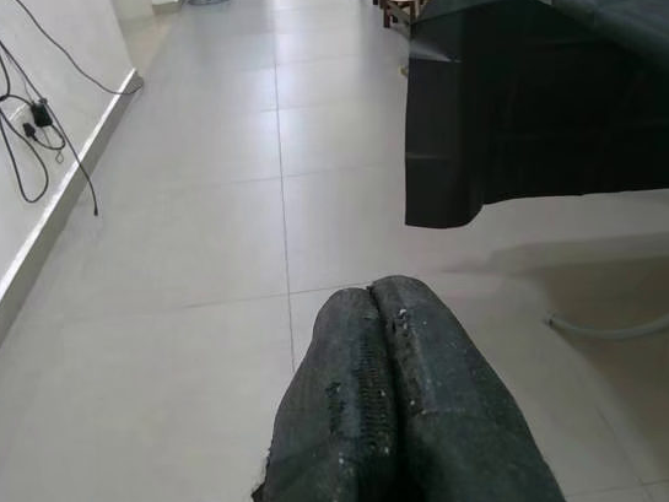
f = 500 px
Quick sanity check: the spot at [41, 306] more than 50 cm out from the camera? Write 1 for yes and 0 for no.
1
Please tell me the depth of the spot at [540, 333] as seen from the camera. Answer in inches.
about 38.6 in
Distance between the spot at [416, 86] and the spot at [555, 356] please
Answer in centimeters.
about 56.1 cm
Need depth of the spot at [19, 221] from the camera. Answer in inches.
about 48.8 in
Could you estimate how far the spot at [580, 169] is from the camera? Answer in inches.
about 36.0 in
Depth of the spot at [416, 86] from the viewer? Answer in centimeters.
about 82.5 cm
